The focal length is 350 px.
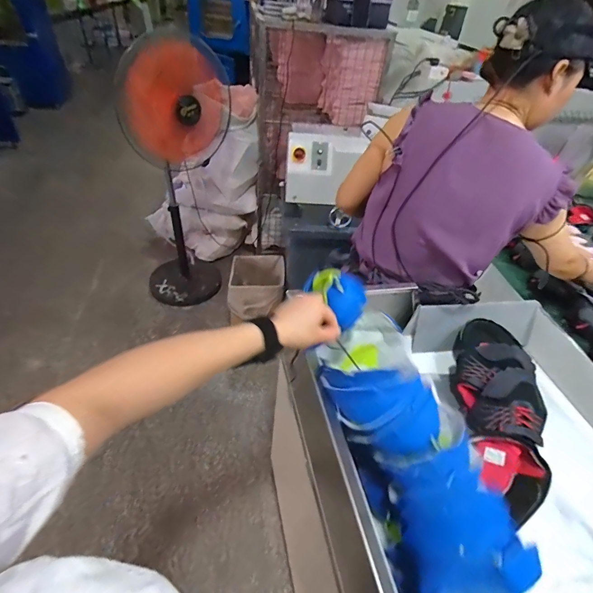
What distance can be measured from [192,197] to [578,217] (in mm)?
1957

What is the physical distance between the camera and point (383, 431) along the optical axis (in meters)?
0.521

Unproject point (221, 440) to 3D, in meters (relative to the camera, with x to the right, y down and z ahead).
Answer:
(-0.318, 0.614, 1.497)

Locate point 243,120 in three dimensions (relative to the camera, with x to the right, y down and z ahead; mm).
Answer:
(-267, -888, 1772)

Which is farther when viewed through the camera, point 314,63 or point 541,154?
point 314,63

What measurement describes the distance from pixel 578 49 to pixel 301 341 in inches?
33.03

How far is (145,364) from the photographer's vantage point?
0.361 metres

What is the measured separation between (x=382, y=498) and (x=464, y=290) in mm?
544

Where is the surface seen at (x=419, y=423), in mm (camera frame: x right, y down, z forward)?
(187, 192, 535)

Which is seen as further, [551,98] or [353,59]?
[353,59]

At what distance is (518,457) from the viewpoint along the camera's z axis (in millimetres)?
670

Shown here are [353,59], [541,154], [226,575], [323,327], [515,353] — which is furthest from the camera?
[353,59]

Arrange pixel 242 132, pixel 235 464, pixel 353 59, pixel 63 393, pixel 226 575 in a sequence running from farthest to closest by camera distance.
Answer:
pixel 242 132, pixel 353 59, pixel 235 464, pixel 226 575, pixel 63 393

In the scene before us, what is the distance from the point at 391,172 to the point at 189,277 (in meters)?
1.669

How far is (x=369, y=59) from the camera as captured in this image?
62.06 inches

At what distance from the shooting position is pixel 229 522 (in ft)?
4.213

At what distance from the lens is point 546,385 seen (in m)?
0.916

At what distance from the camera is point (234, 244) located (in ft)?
7.971

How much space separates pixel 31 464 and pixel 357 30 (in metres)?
1.835

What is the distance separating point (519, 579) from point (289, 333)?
393mm

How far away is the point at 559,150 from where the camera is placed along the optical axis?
6.144ft

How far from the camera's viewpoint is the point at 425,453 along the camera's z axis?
52.8cm
